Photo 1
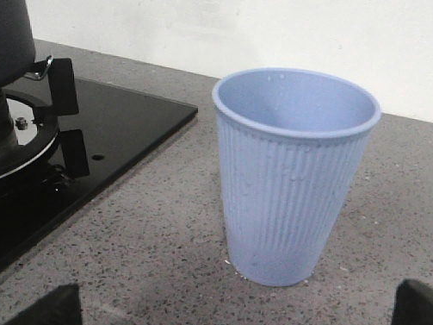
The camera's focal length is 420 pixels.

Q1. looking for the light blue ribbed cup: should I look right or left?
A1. right

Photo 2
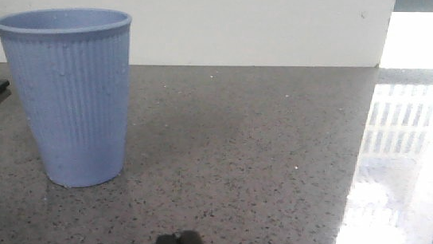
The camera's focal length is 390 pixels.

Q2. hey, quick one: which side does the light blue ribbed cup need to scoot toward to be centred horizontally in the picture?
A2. right

